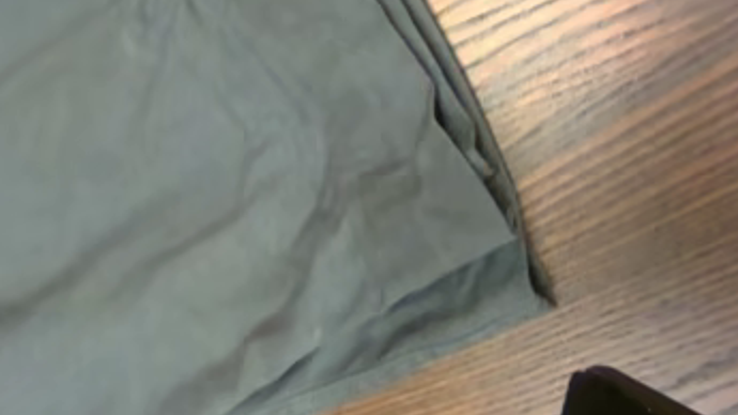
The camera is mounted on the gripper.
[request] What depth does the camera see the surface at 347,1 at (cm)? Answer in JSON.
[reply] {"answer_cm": 25.4}
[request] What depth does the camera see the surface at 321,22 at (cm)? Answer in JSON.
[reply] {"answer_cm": 25.8}
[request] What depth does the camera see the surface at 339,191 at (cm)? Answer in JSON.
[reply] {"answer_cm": 26.8}
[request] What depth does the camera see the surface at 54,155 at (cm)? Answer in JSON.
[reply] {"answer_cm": 30.2}
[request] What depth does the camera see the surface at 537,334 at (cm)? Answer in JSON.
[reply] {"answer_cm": 25.9}
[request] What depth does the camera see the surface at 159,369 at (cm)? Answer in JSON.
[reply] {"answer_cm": 30.6}
